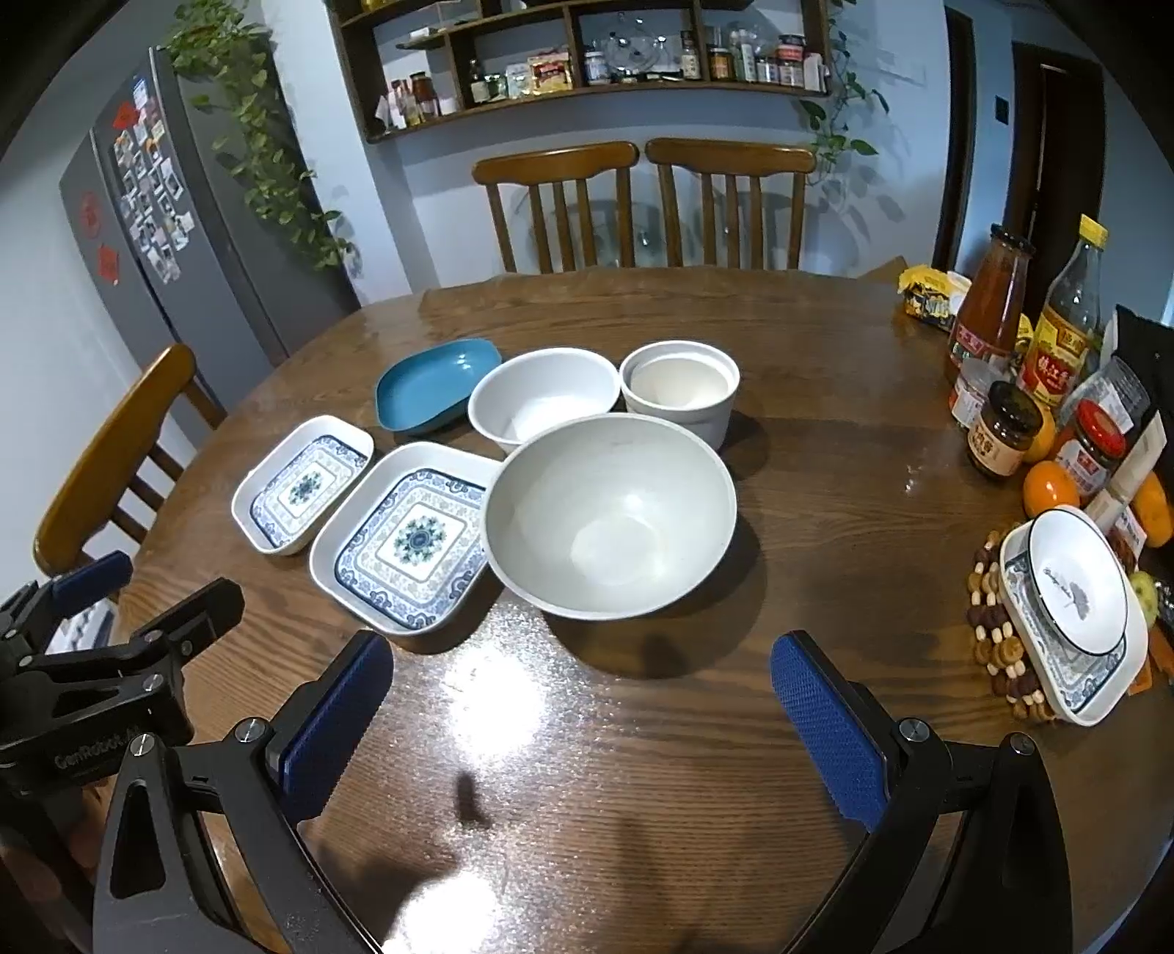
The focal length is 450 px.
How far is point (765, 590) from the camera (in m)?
0.259
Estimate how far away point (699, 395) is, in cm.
32.9
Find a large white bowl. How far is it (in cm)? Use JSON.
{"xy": [609, 514], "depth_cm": 29.9}
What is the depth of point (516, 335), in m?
0.491
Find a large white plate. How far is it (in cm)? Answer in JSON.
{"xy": [397, 555], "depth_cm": 31.1}
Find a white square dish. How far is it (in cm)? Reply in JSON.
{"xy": [287, 494], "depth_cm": 37.5}
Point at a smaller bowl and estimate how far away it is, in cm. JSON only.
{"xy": [536, 392], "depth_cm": 38.1}
